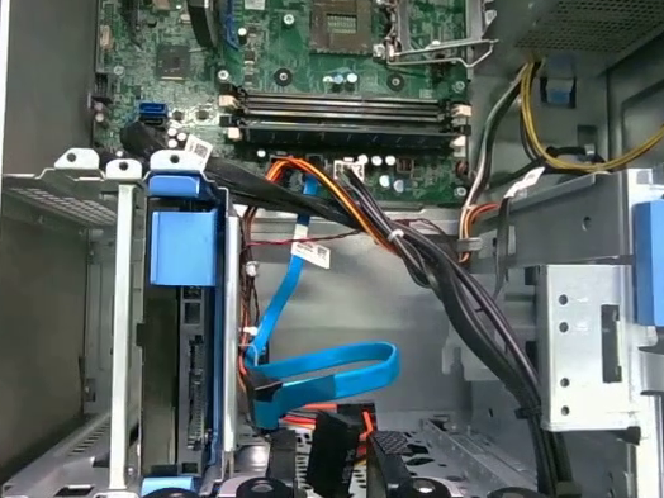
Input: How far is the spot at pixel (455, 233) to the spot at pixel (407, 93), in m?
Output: 0.099 m.
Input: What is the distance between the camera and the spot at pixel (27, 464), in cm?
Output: 20.9 cm.
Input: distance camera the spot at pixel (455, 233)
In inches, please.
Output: 13.4 in.
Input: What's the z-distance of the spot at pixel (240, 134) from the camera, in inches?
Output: 11.9 in.
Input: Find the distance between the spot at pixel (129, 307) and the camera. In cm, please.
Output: 17.3 cm.
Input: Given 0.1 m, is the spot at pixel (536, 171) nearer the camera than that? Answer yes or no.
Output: No.
